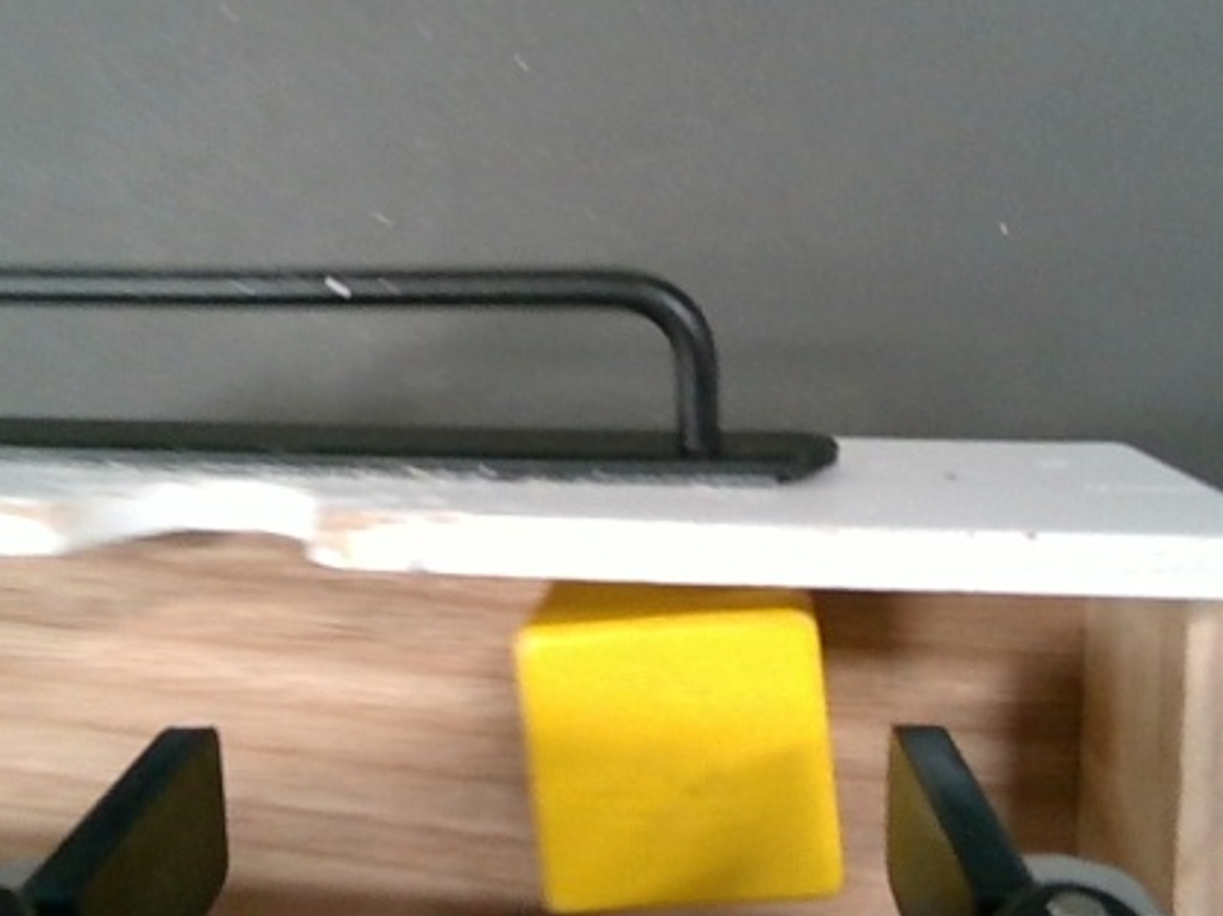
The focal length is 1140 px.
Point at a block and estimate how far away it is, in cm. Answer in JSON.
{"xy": [674, 700], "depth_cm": 16.6}
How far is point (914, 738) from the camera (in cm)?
14.3
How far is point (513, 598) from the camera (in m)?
0.229
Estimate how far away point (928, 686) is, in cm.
22.5
